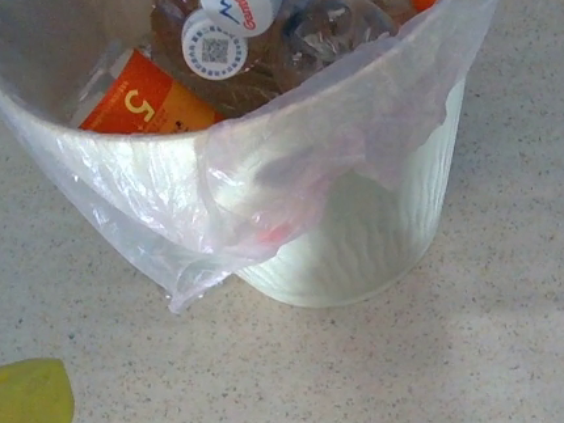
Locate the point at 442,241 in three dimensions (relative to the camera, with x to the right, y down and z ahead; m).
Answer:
(0.144, 0.027, 0.452)

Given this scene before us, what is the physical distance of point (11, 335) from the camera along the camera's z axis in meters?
0.525

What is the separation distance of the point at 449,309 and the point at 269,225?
255 millimetres

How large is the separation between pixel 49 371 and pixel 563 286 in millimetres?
418

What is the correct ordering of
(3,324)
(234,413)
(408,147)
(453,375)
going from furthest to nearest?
(3,324) > (234,413) > (453,375) > (408,147)

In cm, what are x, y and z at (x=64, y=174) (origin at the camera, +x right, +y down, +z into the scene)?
(-9.9, -1.7, 24.0)

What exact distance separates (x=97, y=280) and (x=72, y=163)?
0.341 meters

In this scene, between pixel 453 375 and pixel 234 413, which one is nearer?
pixel 453 375

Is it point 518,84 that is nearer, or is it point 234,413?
point 234,413

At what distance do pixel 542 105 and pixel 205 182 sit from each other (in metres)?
0.413

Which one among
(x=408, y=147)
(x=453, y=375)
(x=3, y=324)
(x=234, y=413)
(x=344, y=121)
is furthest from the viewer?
(x=3, y=324)

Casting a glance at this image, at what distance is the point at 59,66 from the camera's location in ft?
0.972

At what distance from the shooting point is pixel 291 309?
0.461m

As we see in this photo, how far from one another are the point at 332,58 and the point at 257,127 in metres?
0.068

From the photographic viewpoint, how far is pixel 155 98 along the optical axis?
252 mm

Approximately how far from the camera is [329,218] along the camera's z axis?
265mm

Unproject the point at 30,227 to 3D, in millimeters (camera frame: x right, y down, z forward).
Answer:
(-275, 17, 580)

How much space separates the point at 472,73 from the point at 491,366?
0.295 metres

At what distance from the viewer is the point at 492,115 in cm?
49.3

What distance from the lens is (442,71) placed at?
19.3 centimetres

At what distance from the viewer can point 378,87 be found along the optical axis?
0.182 meters

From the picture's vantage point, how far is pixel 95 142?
199mm

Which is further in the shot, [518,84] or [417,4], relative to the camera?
[518,84]
